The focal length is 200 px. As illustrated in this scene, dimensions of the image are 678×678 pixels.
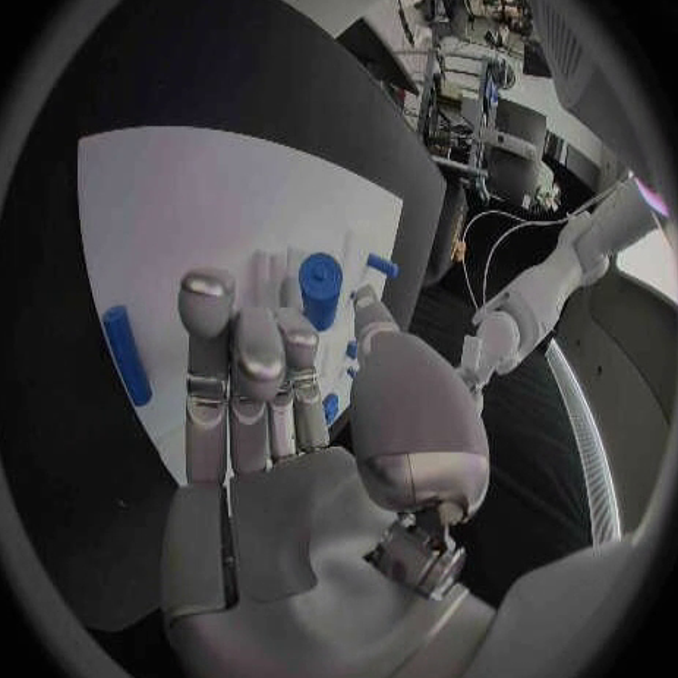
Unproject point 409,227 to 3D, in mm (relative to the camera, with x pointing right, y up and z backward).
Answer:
(147, 184, -369)

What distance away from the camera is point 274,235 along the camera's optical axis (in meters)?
0.138

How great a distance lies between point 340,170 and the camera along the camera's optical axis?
0.534 ft

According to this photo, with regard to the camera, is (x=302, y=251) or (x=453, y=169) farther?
(x=453, y=169)

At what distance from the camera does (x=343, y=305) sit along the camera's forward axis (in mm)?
249

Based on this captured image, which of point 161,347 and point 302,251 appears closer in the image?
point 161,347

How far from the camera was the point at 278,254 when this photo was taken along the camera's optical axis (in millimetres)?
148

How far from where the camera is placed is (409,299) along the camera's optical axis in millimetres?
589

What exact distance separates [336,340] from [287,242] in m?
0.149

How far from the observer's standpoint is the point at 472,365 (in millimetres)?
266

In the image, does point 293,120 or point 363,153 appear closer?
point 293,120

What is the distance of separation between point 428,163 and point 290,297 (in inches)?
15.66

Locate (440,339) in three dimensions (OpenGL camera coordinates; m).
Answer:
(0.938, -0.002, -1.690)

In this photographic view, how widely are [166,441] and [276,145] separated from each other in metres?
0.207

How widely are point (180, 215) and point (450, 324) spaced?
2.253 meters

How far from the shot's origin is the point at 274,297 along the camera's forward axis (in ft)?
0.530

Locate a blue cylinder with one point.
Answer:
[321, 289]

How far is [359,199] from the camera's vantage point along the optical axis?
0.658 ft
